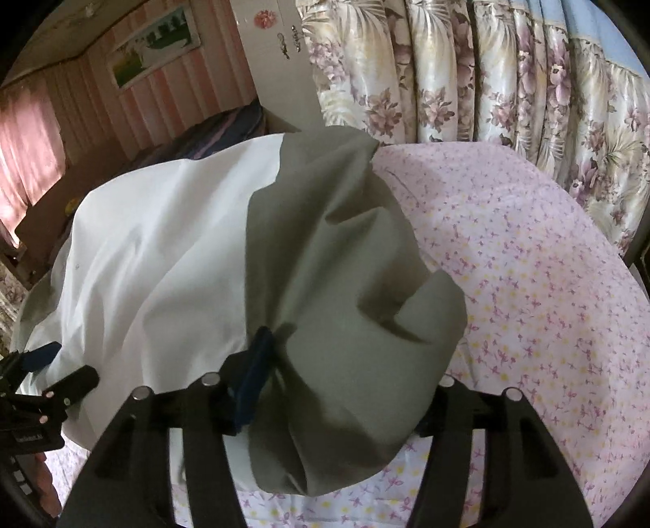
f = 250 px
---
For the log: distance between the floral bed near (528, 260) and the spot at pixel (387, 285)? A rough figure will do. Roughly 127 millimeters.
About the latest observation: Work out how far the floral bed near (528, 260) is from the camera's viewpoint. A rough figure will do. Roughly 136 millimeters.
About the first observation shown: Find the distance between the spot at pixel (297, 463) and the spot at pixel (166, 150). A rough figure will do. Roughly 2382 millimeters.
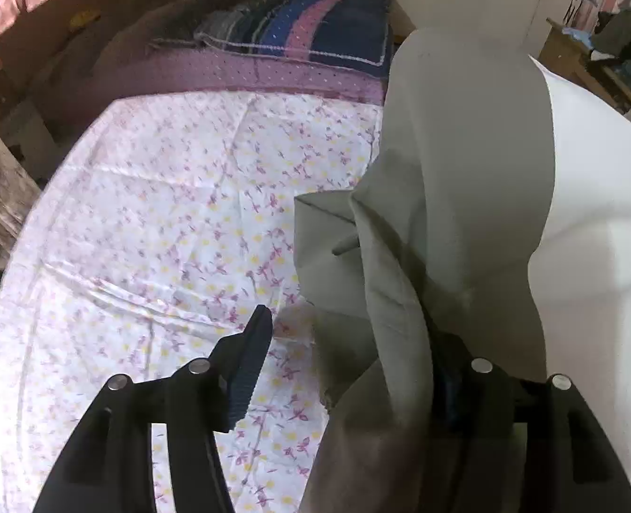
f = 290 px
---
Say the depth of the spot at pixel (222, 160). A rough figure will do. Roughly 177 millimeters.
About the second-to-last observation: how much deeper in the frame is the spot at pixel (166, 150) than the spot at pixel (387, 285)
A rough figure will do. Roughly 1589 millimeters.
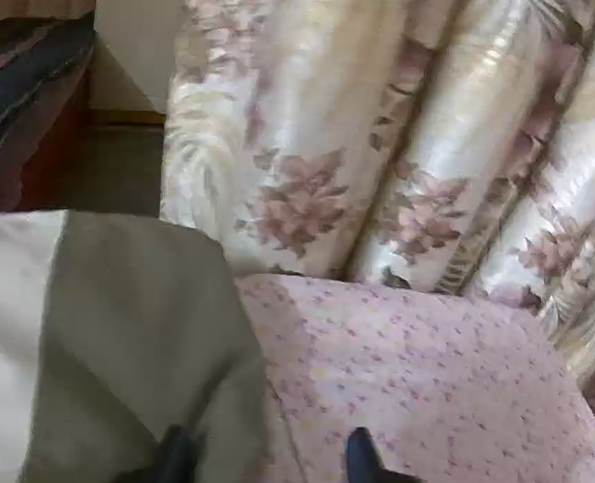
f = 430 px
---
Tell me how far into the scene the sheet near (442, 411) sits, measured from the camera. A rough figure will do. Roughly 189 millimeters.
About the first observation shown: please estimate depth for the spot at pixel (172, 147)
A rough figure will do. Roughly 1717 millimeters.
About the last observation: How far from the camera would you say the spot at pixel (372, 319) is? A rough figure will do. Roughly 228 millimeters.
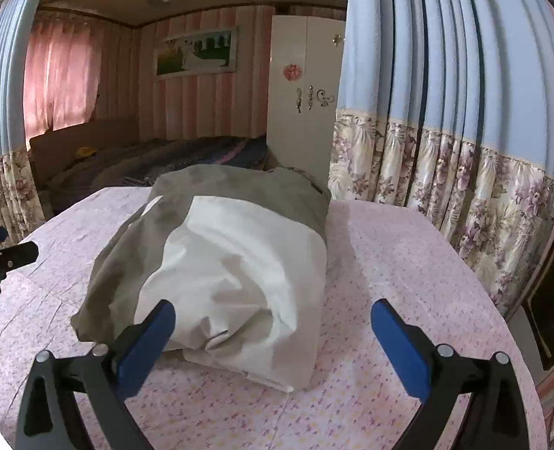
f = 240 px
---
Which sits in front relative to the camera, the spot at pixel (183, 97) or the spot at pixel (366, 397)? The spot at pixel (366, 397).
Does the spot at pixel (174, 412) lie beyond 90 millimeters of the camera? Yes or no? Yes.
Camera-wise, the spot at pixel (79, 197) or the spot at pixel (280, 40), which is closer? The spot at pixel (79, 197).
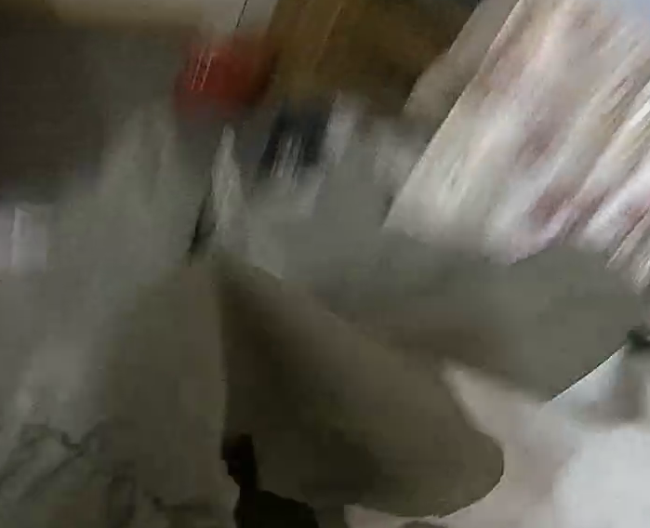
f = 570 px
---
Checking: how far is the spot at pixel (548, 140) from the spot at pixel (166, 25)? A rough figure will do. Roughly 2261 millimeters.
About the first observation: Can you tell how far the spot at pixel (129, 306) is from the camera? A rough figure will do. Roughly 131 millimeters.
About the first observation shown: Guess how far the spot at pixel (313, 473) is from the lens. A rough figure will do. Roughly 72 millimeters.
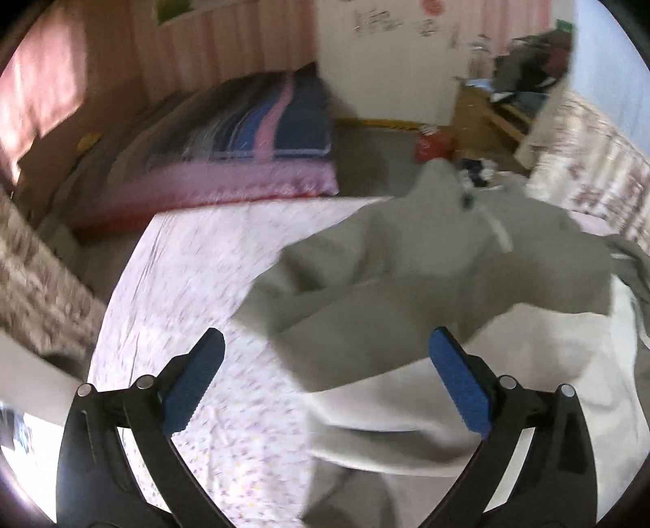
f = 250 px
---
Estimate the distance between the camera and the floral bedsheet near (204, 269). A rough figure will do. Roughly 275 millimeters.
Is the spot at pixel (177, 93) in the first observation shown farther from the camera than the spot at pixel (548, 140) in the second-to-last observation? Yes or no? Yes.
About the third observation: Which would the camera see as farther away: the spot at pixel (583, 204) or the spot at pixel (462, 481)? The spot at pixel (583, 204).
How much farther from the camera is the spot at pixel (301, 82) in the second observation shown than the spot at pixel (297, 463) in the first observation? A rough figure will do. 797 millimeters.
